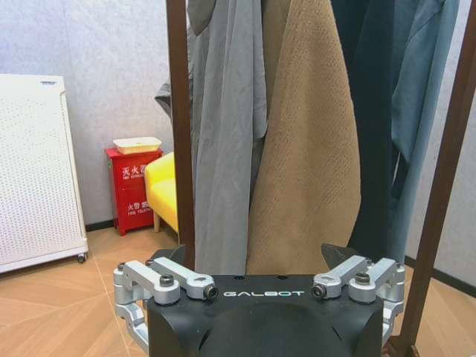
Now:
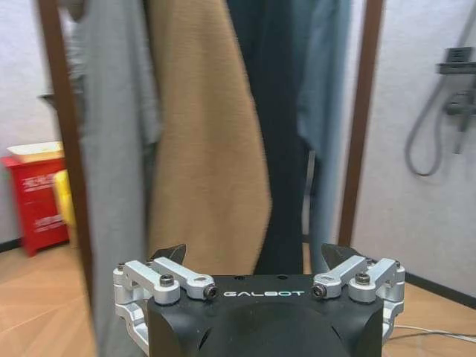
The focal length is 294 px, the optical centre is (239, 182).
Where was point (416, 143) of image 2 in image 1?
out of view
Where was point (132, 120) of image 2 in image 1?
[248, 118]
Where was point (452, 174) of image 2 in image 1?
out of view
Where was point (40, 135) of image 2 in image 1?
[136, 131]
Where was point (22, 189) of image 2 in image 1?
[120, 176]
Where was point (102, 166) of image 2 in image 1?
[220, 155]
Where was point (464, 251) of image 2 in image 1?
out of view
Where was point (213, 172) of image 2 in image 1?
[311, 166]
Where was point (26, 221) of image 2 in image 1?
[120, 204]
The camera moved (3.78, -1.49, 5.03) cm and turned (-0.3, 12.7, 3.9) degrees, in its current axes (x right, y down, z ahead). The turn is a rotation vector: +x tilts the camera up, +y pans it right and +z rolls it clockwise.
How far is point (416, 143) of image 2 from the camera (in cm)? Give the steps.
In image 1: out of view, so can't triangulate
Depth ≈ 143.6 cm
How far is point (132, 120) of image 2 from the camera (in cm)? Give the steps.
In image 1: (248, 118)
Lens distortion: small
Corrected for the turn = (248, 118) rotated by (0.3, -12.7, -3.9) degrees = (178, 117)
Shift in x = 178 - 132 = 46 px
Pixels from centre = 178 - 239 = -61 px
Depth = (focal length · move right - pixels from centre · move ahead) / shift = (294 · 3.78 - (-61) · 5.03) / 46 = (1111.32 - (-306.83)) / 46 = 1418.15 / 46 = 30.8 cm
